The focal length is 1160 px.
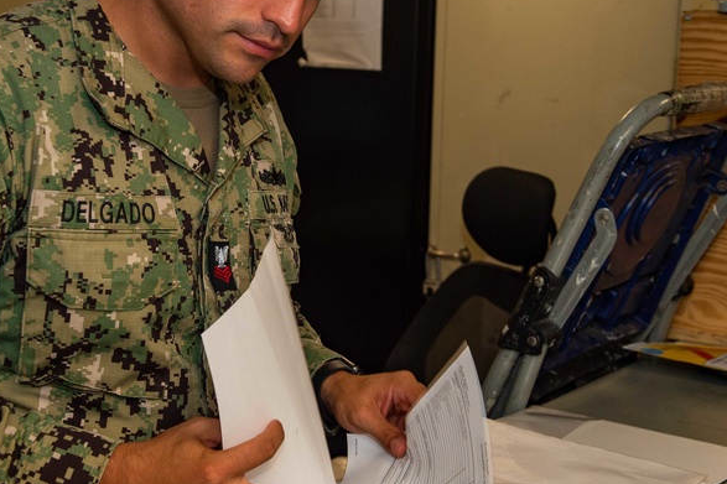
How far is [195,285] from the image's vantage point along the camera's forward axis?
49.6 inches

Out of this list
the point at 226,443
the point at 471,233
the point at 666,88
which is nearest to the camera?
the point at 226,443

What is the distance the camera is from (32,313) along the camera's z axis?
1.14 meters

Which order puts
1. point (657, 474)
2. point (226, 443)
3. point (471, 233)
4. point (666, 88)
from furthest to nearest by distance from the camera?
point (666, 88), point (471, 233), point (657, 474), point (226, 443)

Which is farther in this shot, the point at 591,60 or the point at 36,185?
the point at 591,60

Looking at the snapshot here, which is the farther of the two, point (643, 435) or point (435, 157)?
point (435, 157)

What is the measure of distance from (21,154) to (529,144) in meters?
1.70

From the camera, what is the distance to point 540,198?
1919 millimetres

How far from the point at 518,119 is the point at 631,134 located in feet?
3.96

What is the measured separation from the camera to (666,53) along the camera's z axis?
242 centimetres

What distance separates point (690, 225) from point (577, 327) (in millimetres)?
325

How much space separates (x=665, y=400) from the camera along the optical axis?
1705mm

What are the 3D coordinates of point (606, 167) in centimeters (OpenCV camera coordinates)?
(30, -9, 147)

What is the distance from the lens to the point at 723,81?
1877 millimetres

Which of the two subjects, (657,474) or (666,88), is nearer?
(657,474)

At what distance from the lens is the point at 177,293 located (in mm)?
1237

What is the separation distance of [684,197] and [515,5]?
0.98 metres

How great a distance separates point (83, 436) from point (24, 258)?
0.60ft

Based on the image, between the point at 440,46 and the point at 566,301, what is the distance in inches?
53.2

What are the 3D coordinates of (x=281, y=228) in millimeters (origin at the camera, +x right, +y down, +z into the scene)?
(-99, -17, 1406)

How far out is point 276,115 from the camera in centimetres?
146

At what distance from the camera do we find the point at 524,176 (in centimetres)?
195

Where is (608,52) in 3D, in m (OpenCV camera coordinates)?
(0.52, -0.40, 2.50)
